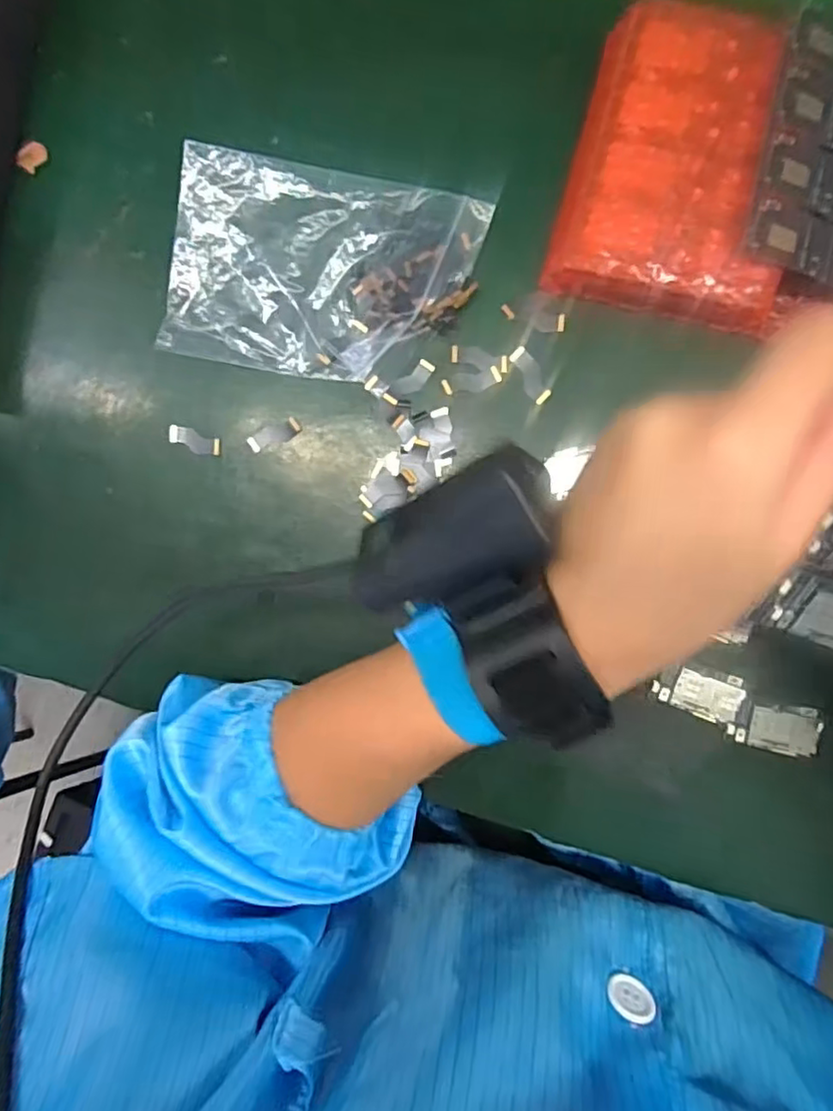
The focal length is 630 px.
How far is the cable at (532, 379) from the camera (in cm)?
29.2
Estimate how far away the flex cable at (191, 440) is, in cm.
31.4
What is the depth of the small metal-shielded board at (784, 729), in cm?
27.8
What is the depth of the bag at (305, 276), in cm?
29.8
